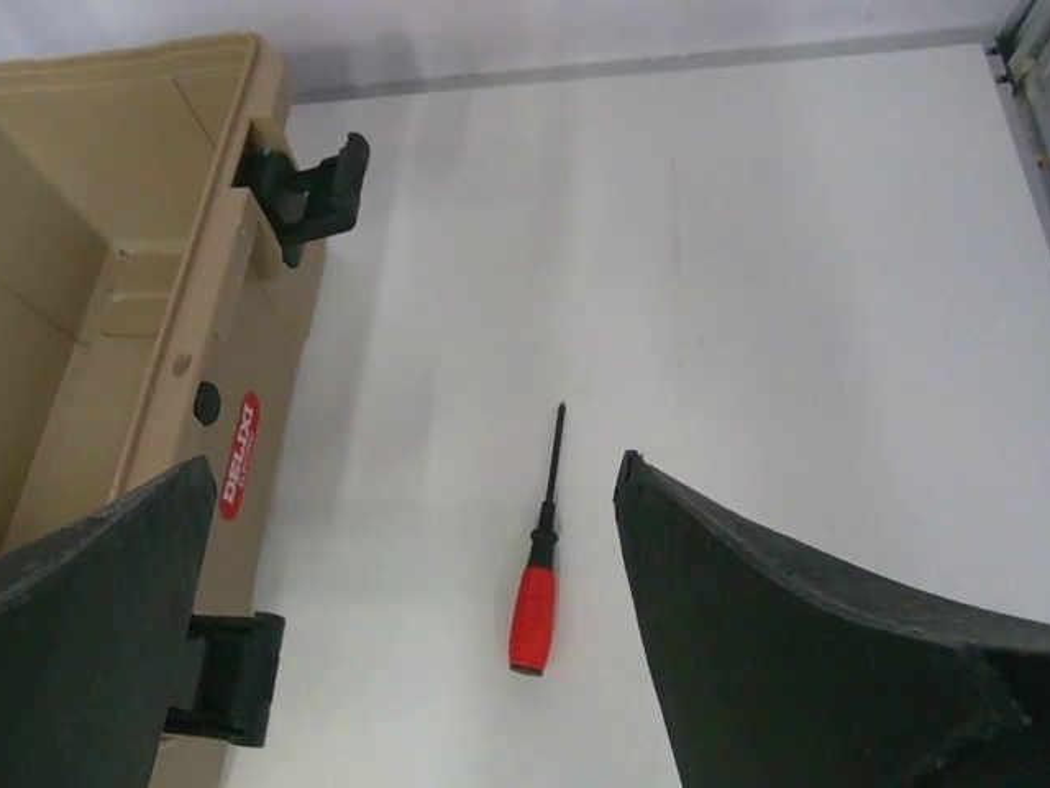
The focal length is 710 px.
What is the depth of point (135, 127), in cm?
47.0
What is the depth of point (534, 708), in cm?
38.5
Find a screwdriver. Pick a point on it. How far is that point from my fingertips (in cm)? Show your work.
Where the fingertips would meet: pixel (413, 474), depth ≈ 14.9 cm
Screwdriver: pixel (534, 616), depth ≈ 38.5 cm
Forward = object depth - fingertip depth = 38.5 - 14.9 = 23.6 cm
Right of the fingertips ≈ 6.3 cm
Down from the fingertips ≈ 10.4 cm
Total distance = √(forward² + right² + down²) = √(23.6² + 6.3² + 10.4²) = 26.5 cm
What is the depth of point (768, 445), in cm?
42.0
